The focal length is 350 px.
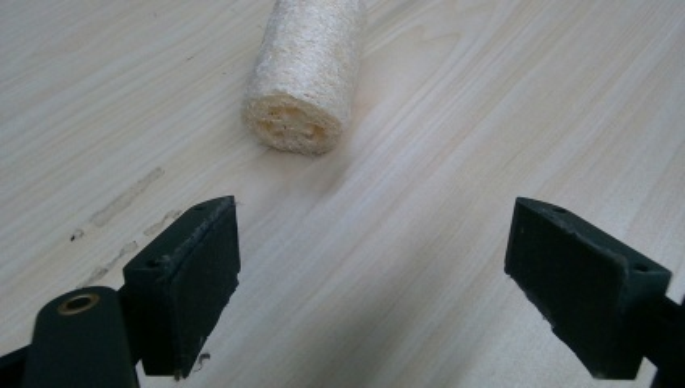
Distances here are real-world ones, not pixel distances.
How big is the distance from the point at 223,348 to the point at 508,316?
11.5 cm

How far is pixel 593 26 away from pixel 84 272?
0.310 m

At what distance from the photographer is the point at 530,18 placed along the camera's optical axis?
221 mm

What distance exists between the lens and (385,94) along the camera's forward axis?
19.5 centimetres

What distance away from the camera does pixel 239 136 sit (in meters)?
0.184

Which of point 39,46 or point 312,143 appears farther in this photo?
point 39,46

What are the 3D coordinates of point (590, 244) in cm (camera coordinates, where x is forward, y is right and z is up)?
(7.0, 5.0, -1.0)

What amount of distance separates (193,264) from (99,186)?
13.7cm

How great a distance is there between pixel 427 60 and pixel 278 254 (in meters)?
0.141

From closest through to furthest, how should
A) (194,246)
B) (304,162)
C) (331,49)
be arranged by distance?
(194,246) → (331,49) → (304,162)

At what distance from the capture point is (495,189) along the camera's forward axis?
167 mm

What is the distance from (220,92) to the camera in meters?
0.198

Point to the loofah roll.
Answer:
[302,76]

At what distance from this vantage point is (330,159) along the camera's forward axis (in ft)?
0.578

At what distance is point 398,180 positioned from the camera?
17.0cm

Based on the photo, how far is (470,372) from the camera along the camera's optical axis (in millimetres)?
133

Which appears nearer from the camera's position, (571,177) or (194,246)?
(194,246)

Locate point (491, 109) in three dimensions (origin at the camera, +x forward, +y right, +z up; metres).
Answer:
(0.188, 0.080, 0.046)
